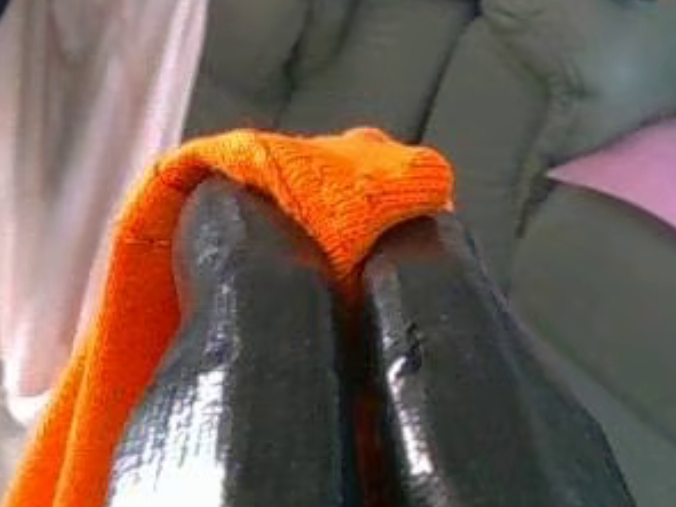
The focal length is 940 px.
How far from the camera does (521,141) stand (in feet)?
3.47

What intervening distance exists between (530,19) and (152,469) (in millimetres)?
1013

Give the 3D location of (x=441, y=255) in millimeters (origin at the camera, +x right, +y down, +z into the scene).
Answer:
(8, 0, 78)

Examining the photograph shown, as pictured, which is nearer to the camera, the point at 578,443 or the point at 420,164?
the point at 578,443

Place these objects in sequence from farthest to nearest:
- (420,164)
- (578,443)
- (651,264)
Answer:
(651,264)
(420,164)
(578,443)

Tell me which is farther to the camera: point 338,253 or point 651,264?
point 651,264

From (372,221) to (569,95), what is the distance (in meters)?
0.96

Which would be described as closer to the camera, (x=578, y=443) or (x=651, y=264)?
(x=578, y=443)

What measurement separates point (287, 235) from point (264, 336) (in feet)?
0.04

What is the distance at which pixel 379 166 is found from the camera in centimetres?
8.7

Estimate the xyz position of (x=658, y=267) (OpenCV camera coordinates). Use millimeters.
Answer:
(309, 12, 934)

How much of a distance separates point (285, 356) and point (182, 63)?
1.610ft

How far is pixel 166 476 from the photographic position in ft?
0.20

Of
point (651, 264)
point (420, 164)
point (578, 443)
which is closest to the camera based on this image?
point (578, 443)

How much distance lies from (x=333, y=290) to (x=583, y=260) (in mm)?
954

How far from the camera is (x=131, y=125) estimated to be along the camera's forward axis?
0.58 meters

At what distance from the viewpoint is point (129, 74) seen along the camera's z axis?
1.842 ft

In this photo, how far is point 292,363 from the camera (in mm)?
66

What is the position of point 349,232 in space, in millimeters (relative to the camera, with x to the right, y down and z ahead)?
(1, -2, 80)

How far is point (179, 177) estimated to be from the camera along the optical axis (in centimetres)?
9.3

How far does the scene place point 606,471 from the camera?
66 mm

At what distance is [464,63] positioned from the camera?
1.09 meters

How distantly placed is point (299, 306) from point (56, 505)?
4.7cm
